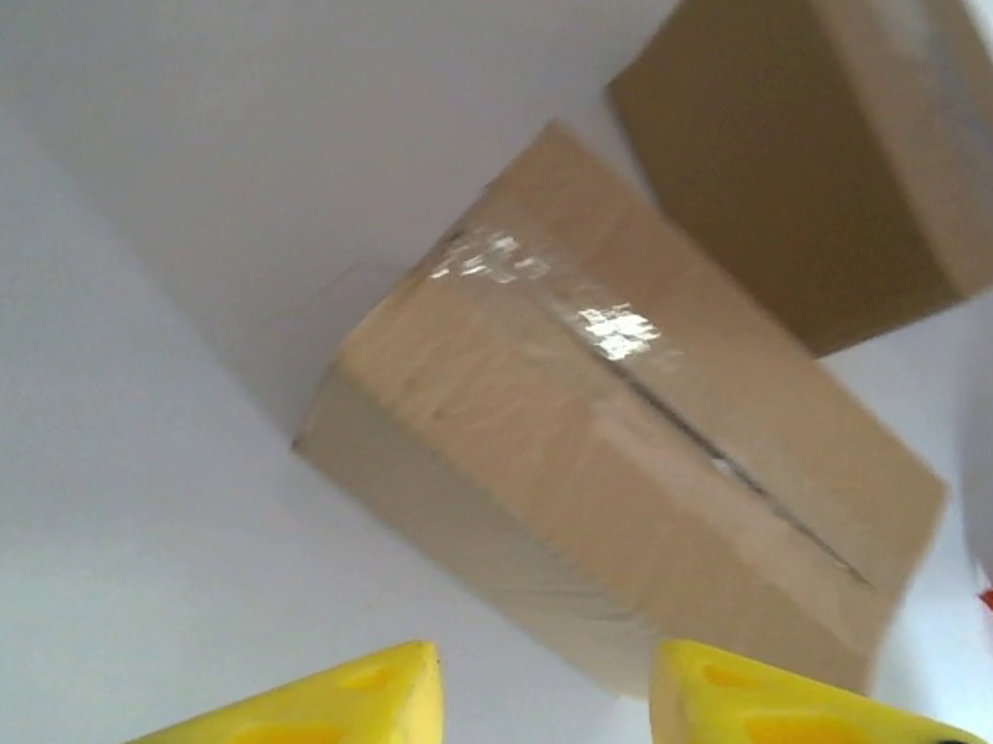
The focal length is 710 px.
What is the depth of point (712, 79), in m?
0.415
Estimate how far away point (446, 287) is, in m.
0.234
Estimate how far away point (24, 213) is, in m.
0.337
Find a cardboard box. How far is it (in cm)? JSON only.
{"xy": [571, 408], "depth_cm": 24.4}
